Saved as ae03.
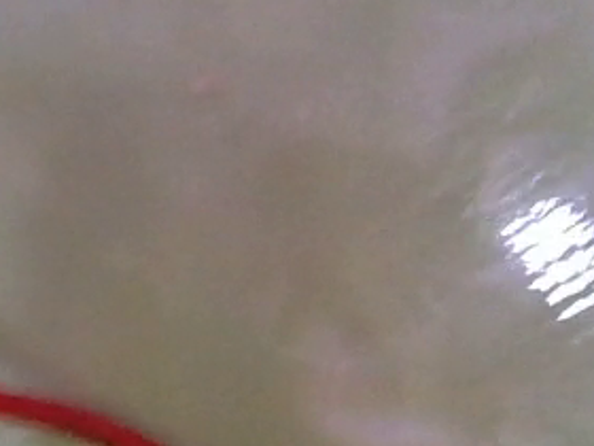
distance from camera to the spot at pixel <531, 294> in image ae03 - 87 mm
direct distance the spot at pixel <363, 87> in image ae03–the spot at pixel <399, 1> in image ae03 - 9 mm
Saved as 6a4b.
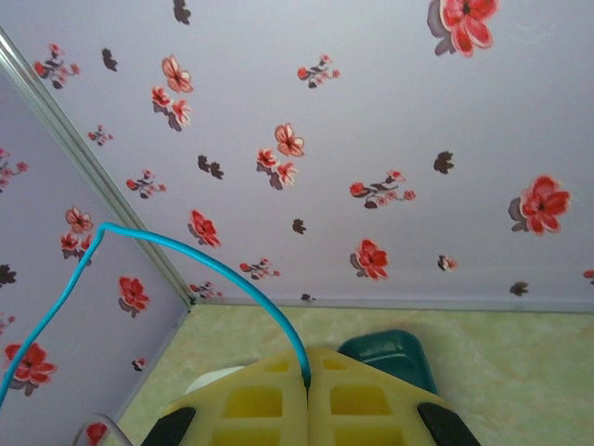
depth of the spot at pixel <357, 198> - 708 mm
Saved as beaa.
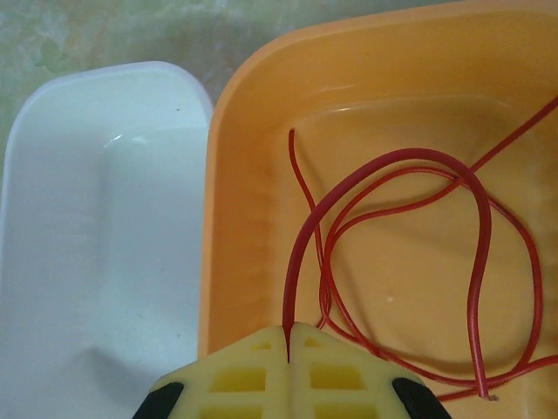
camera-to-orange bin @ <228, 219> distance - 166 mm
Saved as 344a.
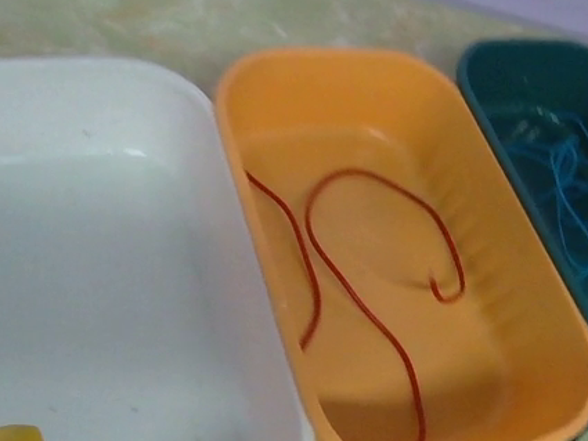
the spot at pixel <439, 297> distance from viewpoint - 332 mm
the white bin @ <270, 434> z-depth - 242 mm
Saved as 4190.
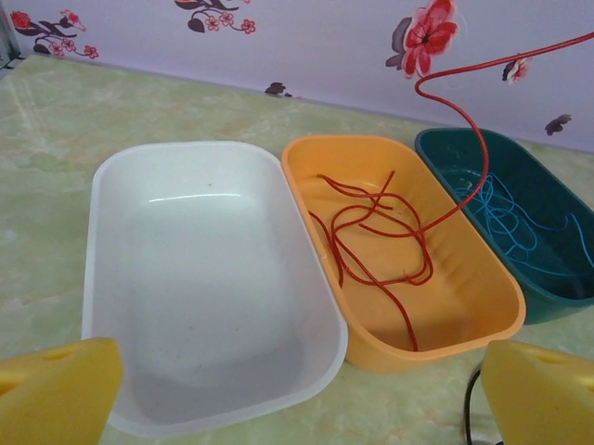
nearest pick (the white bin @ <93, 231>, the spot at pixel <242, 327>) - the white bin @ <93, 231>
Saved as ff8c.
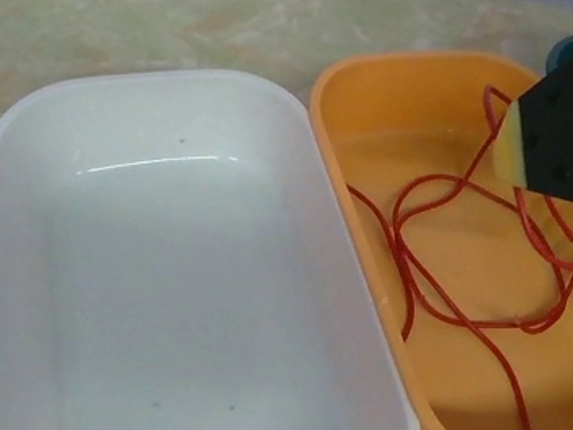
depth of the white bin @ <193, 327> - 331 mm
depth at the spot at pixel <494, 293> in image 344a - 326 mm
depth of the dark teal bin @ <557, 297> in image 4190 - 294 mm
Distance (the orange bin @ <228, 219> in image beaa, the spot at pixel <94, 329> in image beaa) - 181 mm
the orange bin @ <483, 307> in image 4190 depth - 324 mm
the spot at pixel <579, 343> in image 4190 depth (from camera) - 353 mm
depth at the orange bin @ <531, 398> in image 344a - 292 mm
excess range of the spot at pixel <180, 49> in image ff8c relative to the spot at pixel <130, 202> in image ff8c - 80 mm
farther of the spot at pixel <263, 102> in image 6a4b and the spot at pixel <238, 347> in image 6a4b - the spot at pixel <238, 347> in image 6a4b
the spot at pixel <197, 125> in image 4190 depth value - 469 mm
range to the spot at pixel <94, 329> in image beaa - 266 mm
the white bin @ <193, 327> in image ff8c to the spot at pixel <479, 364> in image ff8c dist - 154 mm
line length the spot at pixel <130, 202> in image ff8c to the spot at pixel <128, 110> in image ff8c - 52 mm
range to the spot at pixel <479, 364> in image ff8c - 342 mm
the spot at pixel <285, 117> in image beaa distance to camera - 191 mm
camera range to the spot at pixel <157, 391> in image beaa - 61 mm
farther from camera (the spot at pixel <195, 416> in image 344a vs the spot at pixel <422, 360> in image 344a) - the spot at pixel <422, 360> in image 344a
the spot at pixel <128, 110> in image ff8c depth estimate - 348 mm
